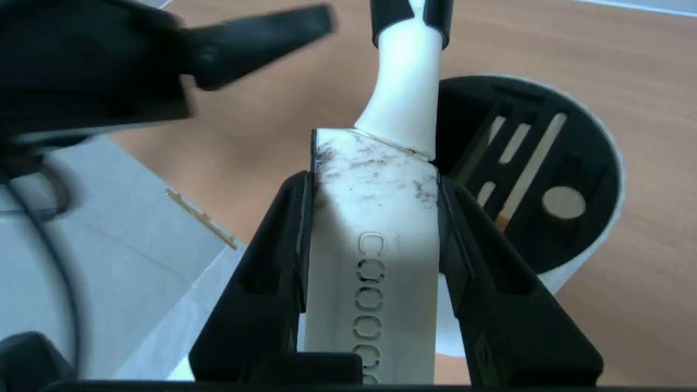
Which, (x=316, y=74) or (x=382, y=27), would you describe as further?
(x=316, y=74)

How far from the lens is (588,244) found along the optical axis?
173 mm

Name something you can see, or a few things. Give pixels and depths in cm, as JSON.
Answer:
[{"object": "white spatula", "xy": [405, 65], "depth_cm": 13.6}, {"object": "white cylindrical holder", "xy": [594, 235], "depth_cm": 17.5}]

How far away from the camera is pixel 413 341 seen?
0.120m

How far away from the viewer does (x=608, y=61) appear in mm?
477

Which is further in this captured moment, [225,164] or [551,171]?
[225,164]

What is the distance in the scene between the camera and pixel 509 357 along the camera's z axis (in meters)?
0.071

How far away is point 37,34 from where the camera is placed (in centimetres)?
12.5

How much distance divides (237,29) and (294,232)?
0.118 m

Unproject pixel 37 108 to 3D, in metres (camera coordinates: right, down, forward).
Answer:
(-0.107, -0.030, 0.122)

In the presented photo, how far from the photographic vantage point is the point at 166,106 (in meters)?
0.169

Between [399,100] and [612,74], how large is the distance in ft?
1.577

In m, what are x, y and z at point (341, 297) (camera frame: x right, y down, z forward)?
(-0.002, 0.035, 0.122)

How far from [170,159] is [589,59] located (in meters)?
0.663

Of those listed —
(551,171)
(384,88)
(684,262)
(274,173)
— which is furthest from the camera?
(274,173)

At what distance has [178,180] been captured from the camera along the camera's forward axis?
57.4cm

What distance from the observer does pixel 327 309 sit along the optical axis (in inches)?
4.81

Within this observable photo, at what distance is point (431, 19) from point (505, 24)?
1.746 feet
